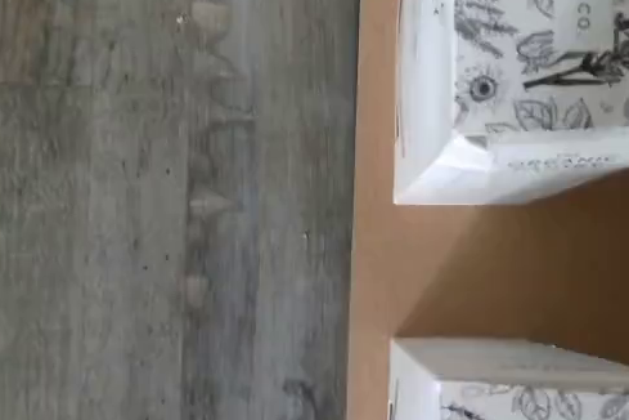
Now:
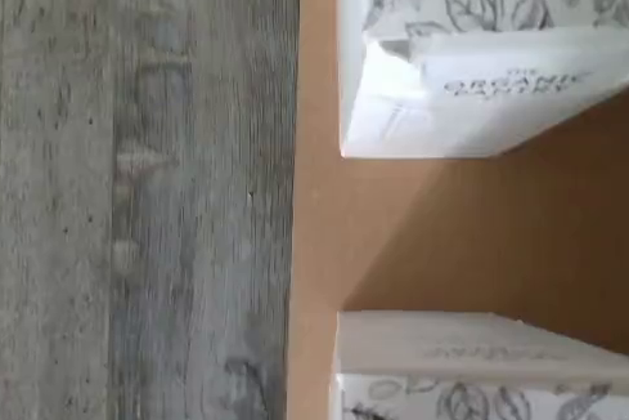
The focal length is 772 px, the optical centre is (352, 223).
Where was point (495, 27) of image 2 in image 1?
[551, 127]
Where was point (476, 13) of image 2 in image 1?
[537, 117]
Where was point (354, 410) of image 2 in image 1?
[449, 407]
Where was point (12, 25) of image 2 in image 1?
[100, 88]
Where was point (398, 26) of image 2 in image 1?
[479, 125]
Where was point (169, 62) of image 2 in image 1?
[236, 119]
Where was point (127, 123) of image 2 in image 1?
[200, 172]
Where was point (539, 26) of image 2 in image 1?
[584, 127]
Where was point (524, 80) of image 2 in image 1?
[569, 160]
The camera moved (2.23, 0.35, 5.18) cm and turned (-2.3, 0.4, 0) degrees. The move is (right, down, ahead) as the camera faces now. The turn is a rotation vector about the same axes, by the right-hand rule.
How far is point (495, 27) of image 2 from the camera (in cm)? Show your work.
Same point in image 1: (551, 127)
Lens distortion: small
Without the rotation = (551, 127) rotated by (2.3, -0.4, 0) degrees = (546, 96)
Parallax in y = 96 - 27 = 69 px
Pixels from centre = 96 - 223 = -127 px
Depth = (focal length × move down - pixels from centre × move ahead) / parallax = (772 × 0.35 - (-127) × 5.18) / 69 = (270.2 - (-657.86)) / 69 = 928.06 / 69 = 13.5 cm
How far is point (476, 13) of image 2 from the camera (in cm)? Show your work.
Same point in image 1: (537, 117)
Lens distortion: small
Without the rotation = (537, 117) rotated by (2.3, -0.4, 0) degrees = (532, 85)
Parallax in y = 85 - 13 = 72 px
Pixels from centre = 85 - 223 = -138 px
Depth = (focal length × move down - pixels from centre × move ahead) / parallax = (772 × 0.35 - (-138) × 5.18) / 72 = (270.2 - (-714.84)) / 72 = 985.04 / 72 = 13.7 cm
